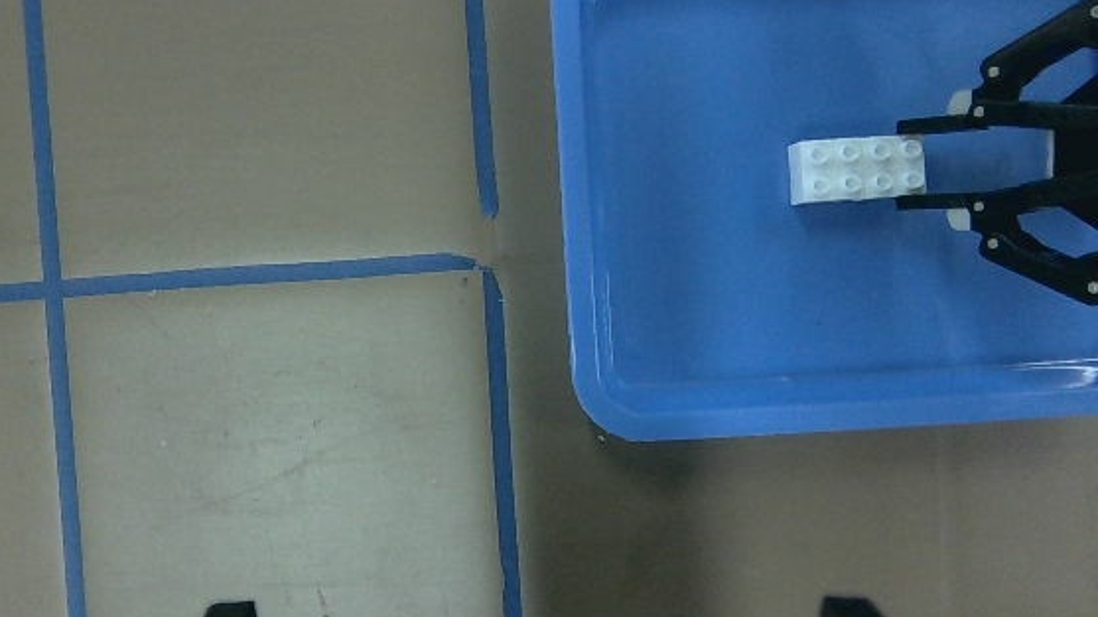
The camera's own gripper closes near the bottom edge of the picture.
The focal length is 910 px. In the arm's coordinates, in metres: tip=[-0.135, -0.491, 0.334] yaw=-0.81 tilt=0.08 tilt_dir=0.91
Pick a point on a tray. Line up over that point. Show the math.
Tray: at (783, 407)
Spot straight below the gripper: (503, 369)
Gap right in the image ≈ 0.143 m
Gap up in the image ≈ -0.016 m
Image right, in the arm's axes = (cos(yaw), sin(yaw)) = (cos(-0.81), sin(-0.81)) = (0.689, -0.724)
Image up, in the arm's axes = (-sin(yaw), cos(yaw)) = (0.724, 0.689)
Move = gap right × image right + gap up × image up = 0.143 × (0.689, -0.724) + (-0.016) × (0.724, 0.689) = (0.087, -0.115) m
Goal = tip + move = (-0.135, -0.491) + (0.087, -0.115) = (-0.048, -0.606) m
Distance to move = √(0.087² + (-0.115)²) = 0.144 m
Lined up already (within 0.02 m)? 0.144 ≥ 0.02, so no
